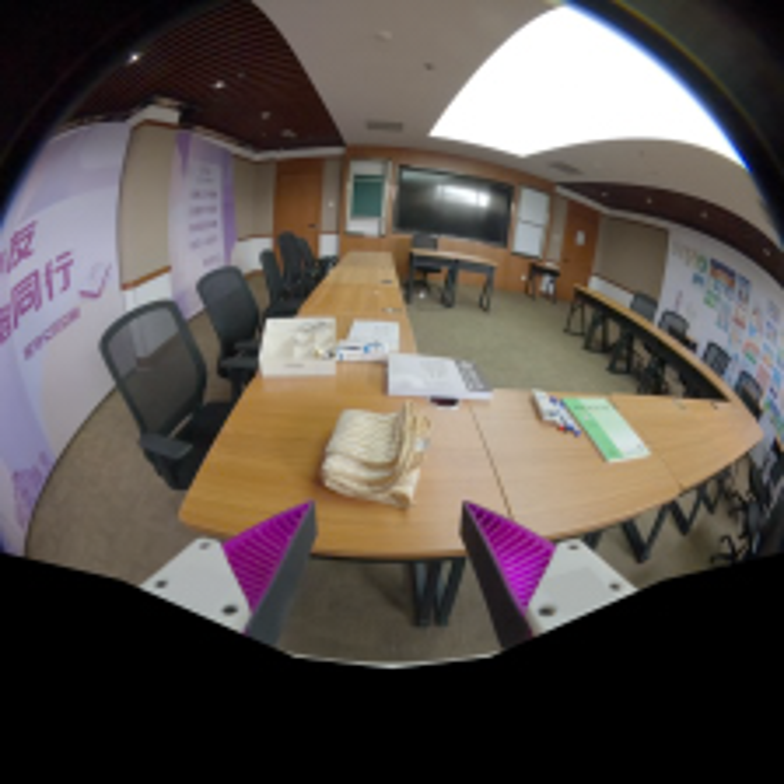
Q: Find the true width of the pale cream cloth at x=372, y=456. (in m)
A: roughly 0.160 m
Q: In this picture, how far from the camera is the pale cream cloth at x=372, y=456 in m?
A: roughly 0.519 m
